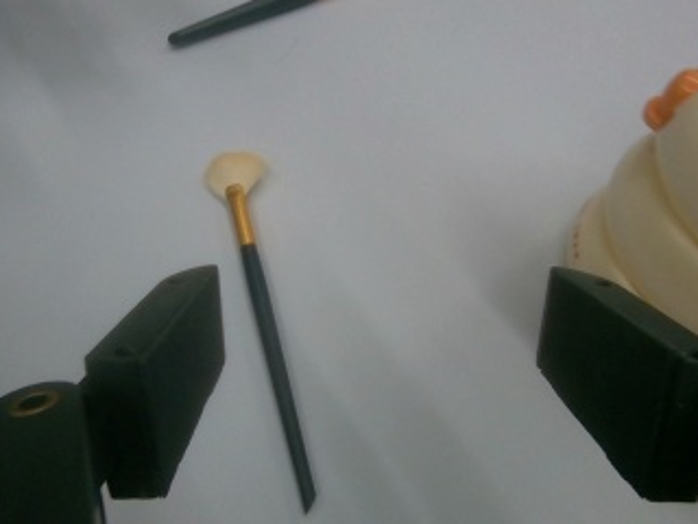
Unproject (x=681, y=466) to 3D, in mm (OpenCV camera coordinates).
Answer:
(50, 31, 72)

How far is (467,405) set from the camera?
18.9 cm

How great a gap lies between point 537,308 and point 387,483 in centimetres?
10.1

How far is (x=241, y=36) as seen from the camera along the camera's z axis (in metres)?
0.289

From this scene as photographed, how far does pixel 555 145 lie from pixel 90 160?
0.806ft

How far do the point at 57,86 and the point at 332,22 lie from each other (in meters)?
0.167

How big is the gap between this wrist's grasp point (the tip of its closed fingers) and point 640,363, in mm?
55

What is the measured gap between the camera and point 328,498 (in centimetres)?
16.9

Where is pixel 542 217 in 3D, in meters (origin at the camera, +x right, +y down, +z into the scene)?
(0.096, -0.022, 0.238)

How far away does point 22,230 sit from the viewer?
21.1cm

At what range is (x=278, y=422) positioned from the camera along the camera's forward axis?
180mm

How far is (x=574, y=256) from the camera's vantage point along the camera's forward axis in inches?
8.00

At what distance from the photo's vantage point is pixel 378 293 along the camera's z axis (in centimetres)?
21.0

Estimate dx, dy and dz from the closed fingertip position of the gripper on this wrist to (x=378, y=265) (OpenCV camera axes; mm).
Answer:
(7, -5, 105)

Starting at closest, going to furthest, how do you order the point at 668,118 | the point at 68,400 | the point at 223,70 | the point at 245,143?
the point at 68,400 → the point at 668,118 → the point at 245,143 → the point at 223,70

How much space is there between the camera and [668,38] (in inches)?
12.75

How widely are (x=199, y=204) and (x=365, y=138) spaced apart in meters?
0.094

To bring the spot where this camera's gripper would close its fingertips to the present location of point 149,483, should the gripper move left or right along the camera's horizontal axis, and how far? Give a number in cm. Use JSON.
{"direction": "left", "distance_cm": 3.5}

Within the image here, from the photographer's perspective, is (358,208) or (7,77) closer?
(358,208)

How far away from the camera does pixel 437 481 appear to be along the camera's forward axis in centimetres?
17.5

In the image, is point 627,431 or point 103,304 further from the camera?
point 103,304

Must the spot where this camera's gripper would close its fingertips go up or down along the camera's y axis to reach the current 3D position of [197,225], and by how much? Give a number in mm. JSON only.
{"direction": "up", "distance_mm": 23}

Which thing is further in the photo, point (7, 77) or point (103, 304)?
point (7, 77)

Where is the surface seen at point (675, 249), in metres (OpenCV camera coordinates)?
(0.107, -0.004, 0.157)

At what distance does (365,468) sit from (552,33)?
0.973 ft

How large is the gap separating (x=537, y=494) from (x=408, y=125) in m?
0.186

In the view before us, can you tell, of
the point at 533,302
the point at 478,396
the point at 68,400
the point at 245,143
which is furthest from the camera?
the point at 245,143
